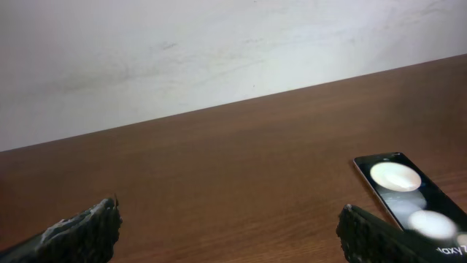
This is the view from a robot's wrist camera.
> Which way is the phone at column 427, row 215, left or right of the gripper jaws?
Right.
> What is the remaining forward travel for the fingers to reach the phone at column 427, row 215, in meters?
0.121m from the fingertips.
